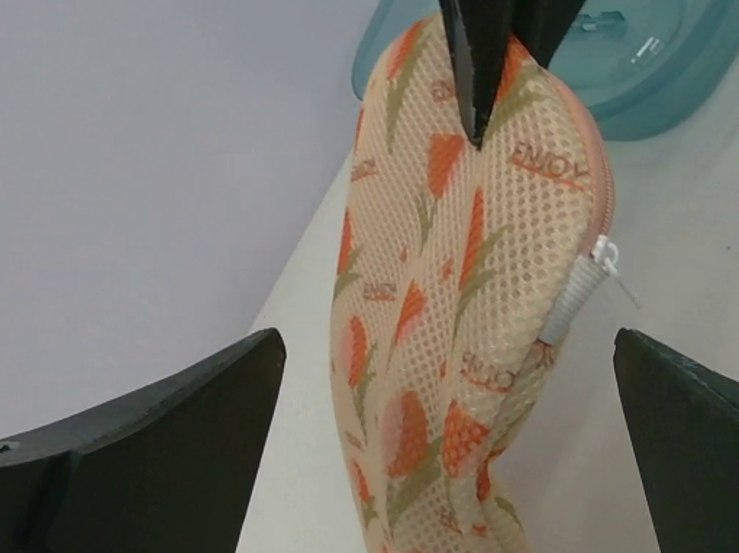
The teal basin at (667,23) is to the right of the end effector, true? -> Yes
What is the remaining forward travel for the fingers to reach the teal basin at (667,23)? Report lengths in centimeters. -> 31.5 cm or so.
